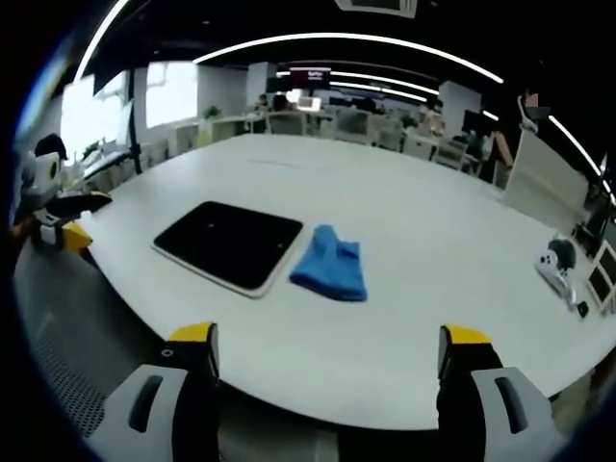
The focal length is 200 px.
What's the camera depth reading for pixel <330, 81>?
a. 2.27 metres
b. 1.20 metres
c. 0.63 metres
a.
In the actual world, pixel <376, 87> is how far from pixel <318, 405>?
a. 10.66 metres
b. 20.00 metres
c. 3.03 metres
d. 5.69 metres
d.
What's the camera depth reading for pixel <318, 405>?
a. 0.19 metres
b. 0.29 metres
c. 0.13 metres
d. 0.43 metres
c.
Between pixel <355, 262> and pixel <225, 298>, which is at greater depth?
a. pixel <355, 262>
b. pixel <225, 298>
a.
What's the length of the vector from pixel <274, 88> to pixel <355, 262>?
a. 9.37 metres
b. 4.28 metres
b.
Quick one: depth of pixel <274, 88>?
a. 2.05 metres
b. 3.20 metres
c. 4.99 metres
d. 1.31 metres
b.
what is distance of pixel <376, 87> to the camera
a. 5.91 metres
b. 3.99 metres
b.
